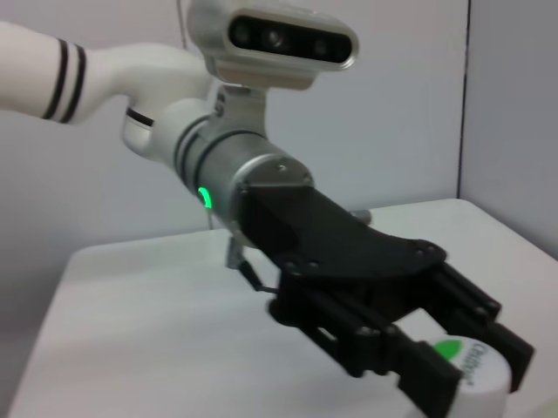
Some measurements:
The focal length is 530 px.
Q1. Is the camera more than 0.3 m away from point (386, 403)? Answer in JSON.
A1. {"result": true}

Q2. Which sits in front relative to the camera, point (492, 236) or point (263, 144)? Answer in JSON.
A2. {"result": "point (263, 144)"}

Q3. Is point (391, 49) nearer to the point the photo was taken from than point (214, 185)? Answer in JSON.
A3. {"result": false}

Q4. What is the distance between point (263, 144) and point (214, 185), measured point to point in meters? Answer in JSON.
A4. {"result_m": 0.037}

